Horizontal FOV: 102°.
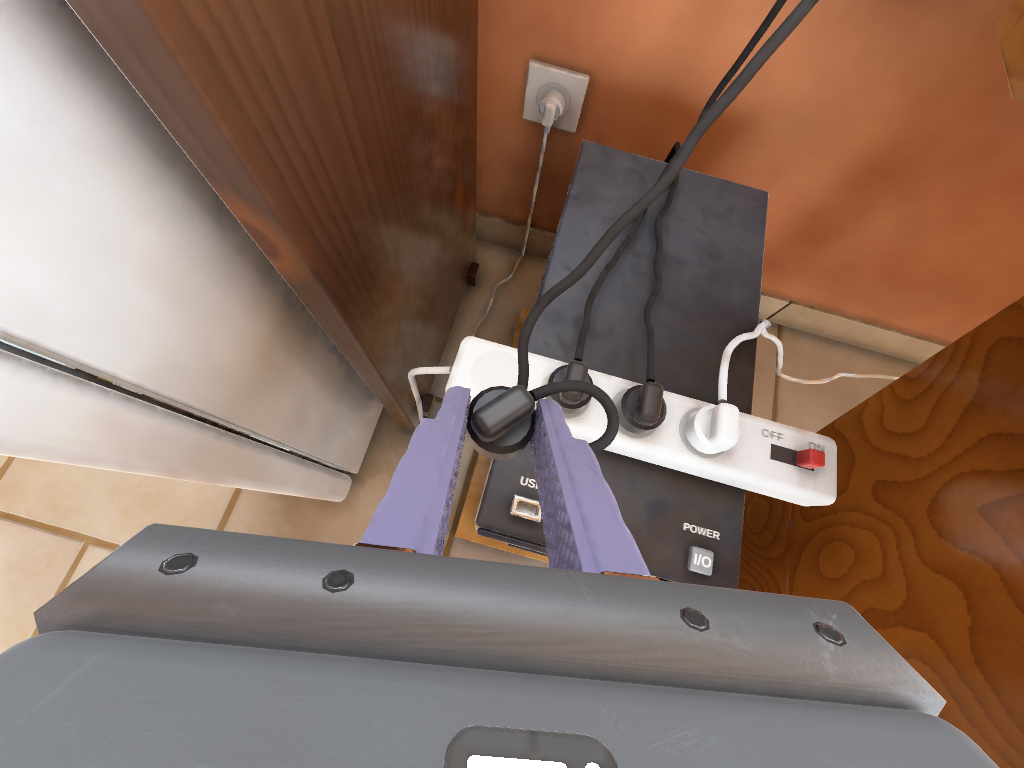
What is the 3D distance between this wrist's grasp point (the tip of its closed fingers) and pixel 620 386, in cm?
14.9

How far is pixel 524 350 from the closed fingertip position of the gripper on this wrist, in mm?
42

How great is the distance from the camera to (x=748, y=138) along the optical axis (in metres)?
0.585

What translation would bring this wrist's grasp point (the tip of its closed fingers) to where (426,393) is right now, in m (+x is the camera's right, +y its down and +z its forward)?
(-0.154, 0.002, 0.571)

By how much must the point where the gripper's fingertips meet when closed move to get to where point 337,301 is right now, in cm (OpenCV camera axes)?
(-13.3, -8.1, 12.3)

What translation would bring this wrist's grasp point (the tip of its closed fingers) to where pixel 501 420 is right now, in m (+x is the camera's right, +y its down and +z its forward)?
(0.001, 0.000, -0.026)

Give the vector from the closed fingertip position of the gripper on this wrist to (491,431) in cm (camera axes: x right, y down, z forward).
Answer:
(-0.3, 0.5, -2.7)

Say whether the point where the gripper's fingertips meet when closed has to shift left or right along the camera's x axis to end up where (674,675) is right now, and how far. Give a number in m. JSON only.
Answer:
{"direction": "right", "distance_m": 0.028}

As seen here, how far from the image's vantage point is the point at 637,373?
370 mm

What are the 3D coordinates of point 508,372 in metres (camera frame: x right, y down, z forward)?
(-0.003, -0.009, 0.321)

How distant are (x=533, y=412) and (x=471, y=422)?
0.032 meters

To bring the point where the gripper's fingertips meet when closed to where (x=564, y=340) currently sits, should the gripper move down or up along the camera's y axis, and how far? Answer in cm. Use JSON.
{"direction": "up", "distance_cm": 5.4}

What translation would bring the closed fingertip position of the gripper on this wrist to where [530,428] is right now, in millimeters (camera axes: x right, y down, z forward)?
(14, 5, -11)

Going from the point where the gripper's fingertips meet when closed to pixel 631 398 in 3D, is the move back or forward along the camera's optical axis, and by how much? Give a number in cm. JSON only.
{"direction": "forward", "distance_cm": 9.4}

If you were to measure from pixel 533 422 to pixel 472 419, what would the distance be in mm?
32

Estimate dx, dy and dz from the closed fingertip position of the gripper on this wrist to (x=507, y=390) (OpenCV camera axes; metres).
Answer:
(0.003, -0.013, -0.018)

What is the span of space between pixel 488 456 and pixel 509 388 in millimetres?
35

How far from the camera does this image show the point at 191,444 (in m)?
0.312

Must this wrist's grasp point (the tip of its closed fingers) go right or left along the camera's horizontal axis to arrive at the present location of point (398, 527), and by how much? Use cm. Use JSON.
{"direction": "left", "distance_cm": 2.1}

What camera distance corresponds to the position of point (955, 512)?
0.952ft
